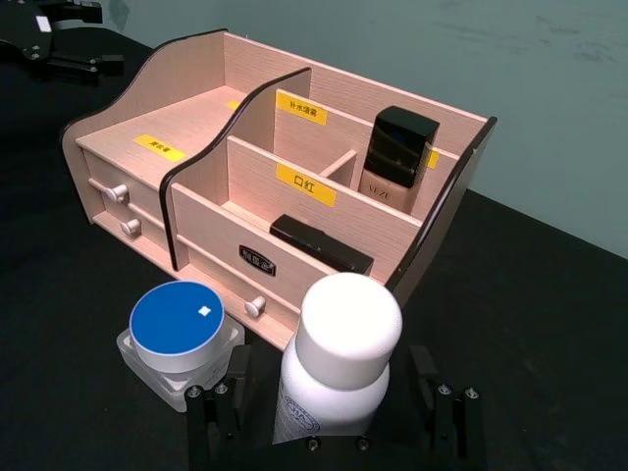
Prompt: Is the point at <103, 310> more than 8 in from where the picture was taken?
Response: Yes.

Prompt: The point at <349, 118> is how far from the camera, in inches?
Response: 11.5 in.

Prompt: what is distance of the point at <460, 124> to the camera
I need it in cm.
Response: 29.8 cm.

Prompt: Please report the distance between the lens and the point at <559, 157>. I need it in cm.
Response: 40.8 cm.

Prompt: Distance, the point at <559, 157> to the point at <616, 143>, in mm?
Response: 49 mm.

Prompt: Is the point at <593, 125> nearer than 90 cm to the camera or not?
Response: Yes.

